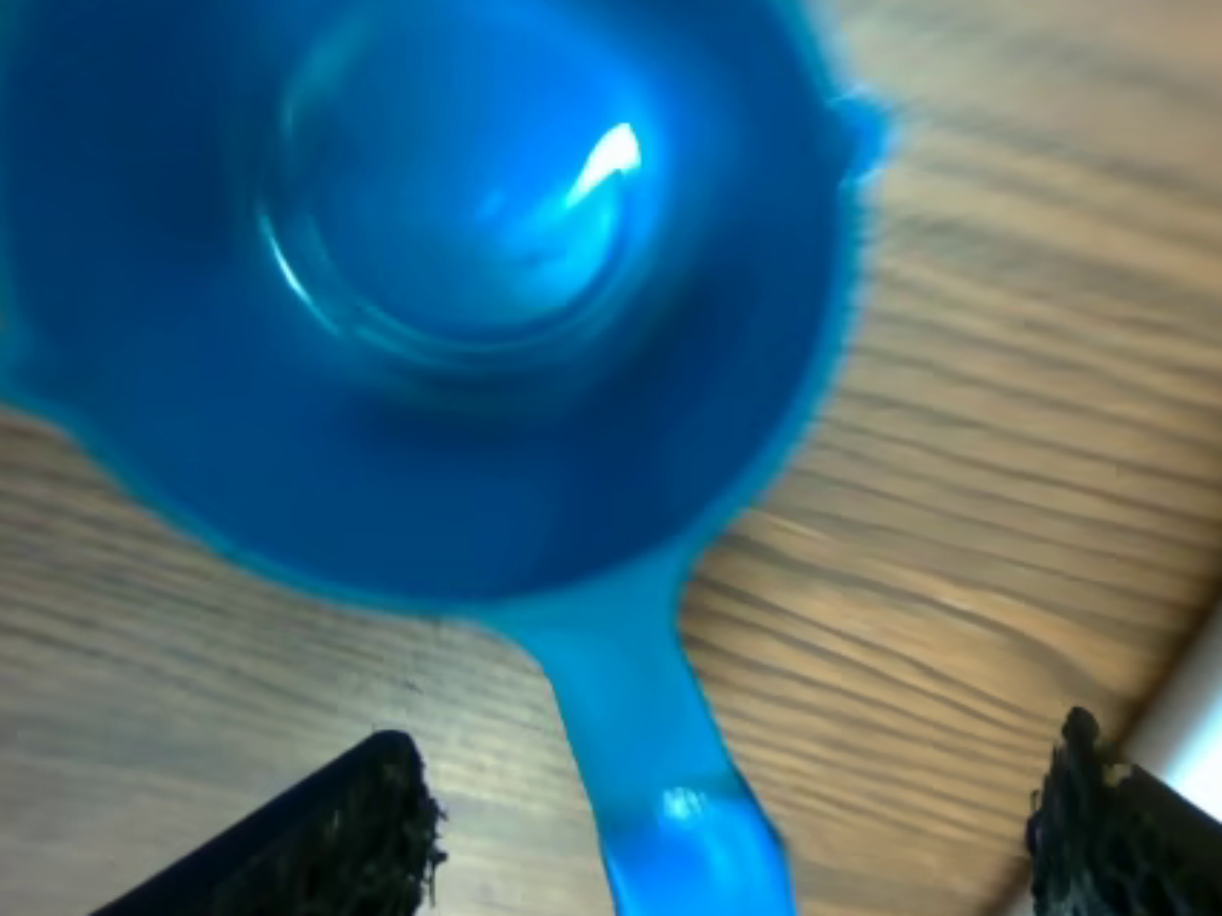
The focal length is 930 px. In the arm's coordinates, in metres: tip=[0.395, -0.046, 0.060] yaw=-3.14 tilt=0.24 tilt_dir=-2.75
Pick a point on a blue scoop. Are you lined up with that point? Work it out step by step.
Blue scoop: pixel (410, 196)
Where the gripper would land: (700, 648)
Gap right in the image ≈ -0.034 m
Gap up in the image ≈ 0.052 m
Image right, in the arm's axes = (cos(yaw), sin(yaw)) = (cos(-3.14), sin(-3.14)) = (-1.000, -0.002)
Image up, in the arm's axes = (-sin(yaw), cos(yaw)) = (0.002, -1.000)
Move = gap right × image right + gap up × image up = -0.034 × (-1.000, -0.002) + 0.052 × (0.002, -1.000) = (0.034, -0.052) m
New position = tip + move = (0.395, -0.046) + (0.034, -0.052) = (0.429, -0.098) m
Distance to move = √(0.034² + (-0.052)²) = 0.062 m
Lined up (within 0.02 m)? 0.062 ≥ 0.02, so no
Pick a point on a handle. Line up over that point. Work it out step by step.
Handle: pixel (702, 894)
Where the gripper would land: (700, 648)
Gap right in the image ≈ 0.000 m
Gap up in the image ≈ -0.040 m
Image right, in the arm's axes = (cos(yaw), sin(yaw)) = (cos(-3.14), sin(-3.14)) = (-1.000, -0.002)
Image up, in the arm's axes = (-sin(yaw), cos(yaw)) = (0.002, -1.000)
Move = gap right × image right + gap up × image up = 0.000 × (-1.000, -0.002) + (-0.040) × (0.002, -1.000) = (0.000, 0.040) m
New position = tip + move = (0.395, -0.046) + (0.000, 0.040) = (0.395, -0.006) m
Distance to move = √(0.000² + 0.040²) = 0.040 m
Lined up before moving (within 0.02 m)? 0.040 ≥ 0.02, so no
